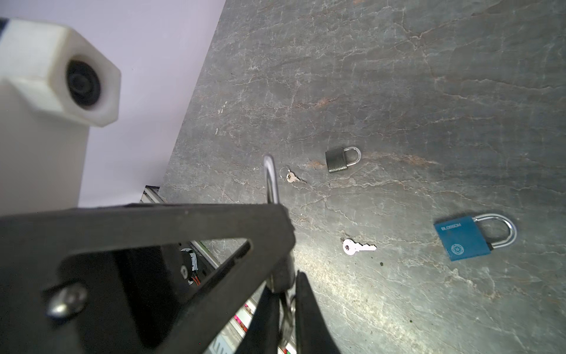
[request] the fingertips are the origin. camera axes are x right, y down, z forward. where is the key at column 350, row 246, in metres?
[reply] (0.091, 0.048, 0.181)
